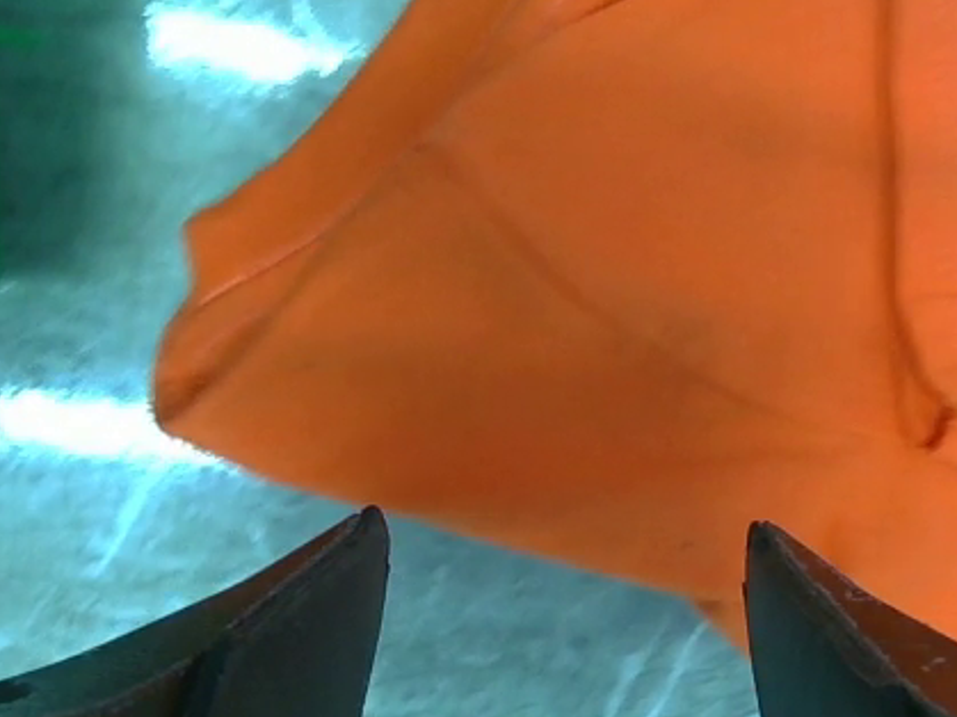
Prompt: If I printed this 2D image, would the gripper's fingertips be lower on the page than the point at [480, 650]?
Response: no

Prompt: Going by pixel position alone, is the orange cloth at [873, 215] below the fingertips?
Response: no

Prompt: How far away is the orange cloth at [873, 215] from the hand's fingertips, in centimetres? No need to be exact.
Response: 12

